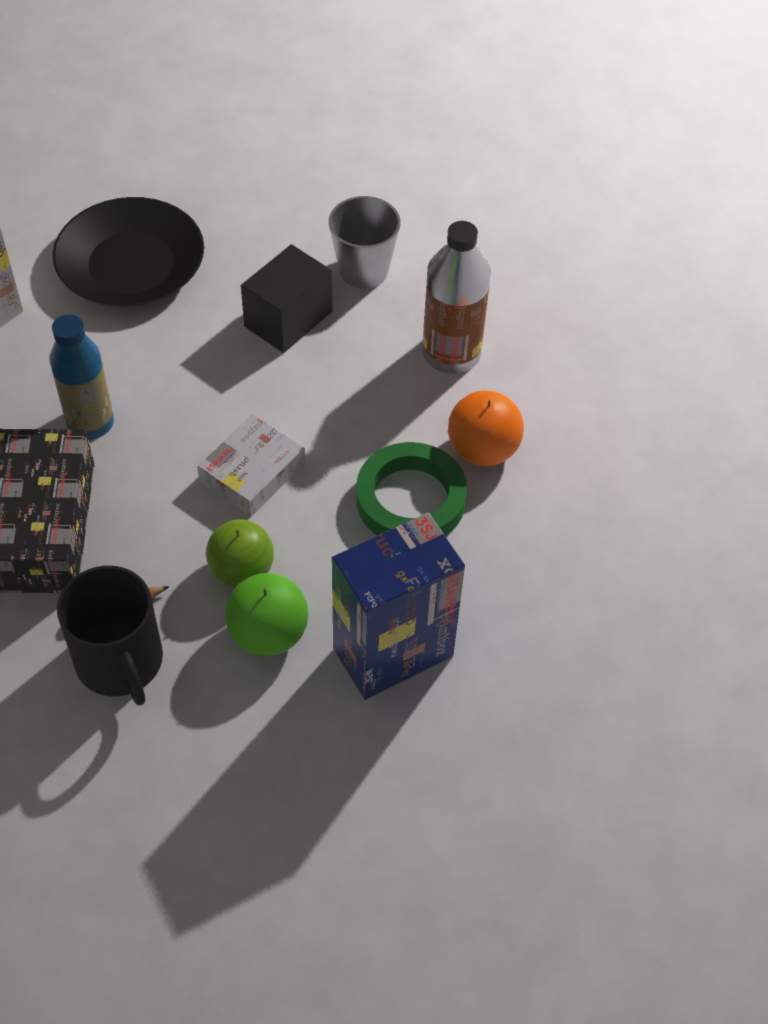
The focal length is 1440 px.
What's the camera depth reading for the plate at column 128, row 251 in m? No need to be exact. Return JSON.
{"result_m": 1.6}
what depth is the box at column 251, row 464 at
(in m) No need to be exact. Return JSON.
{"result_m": 1.5}
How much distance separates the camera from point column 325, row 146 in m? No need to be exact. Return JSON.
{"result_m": 1.8}
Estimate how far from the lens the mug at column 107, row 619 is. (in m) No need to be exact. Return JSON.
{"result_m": 1.4}
